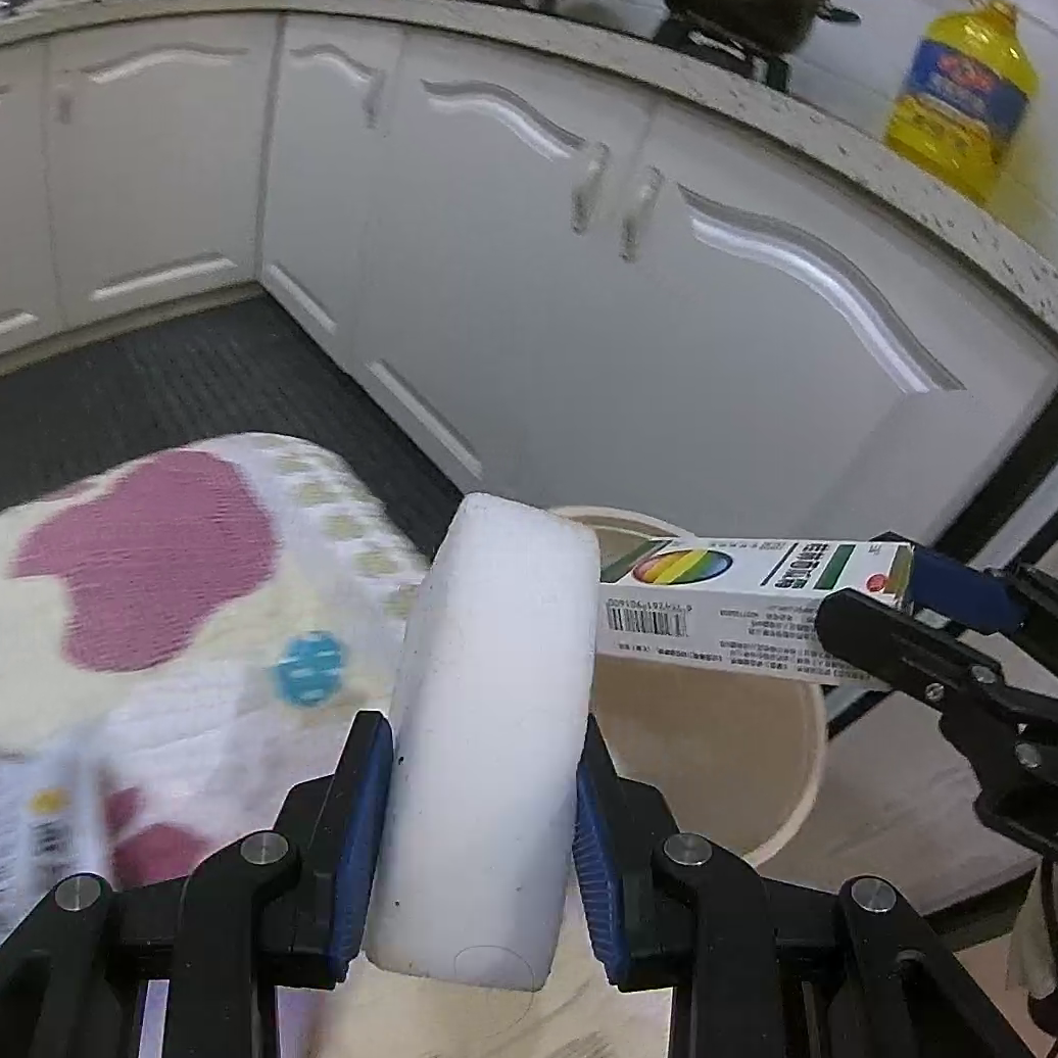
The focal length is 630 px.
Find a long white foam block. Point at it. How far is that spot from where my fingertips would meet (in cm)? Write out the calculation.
Where the fingertips would meet: pixel (473, 748), depth ≈ 13.1 cm
Long white foam block: pixel (490, 701), depth ≈ 10.2 cm
Ahead = object depth − fingertip depth = 10.2 − 13.1 = -2.9 cm
Right of the fingertips ≈ 0.3 cm
Down from the fingertips ≈ -1.6 cm
Total distance = √(ahead² + right² + down²) = √((-2.9)² + 0.3² + (-1.6)²) = 3.3 cm
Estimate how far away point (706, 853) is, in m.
0.08
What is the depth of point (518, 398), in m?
0.81
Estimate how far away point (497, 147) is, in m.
0.63
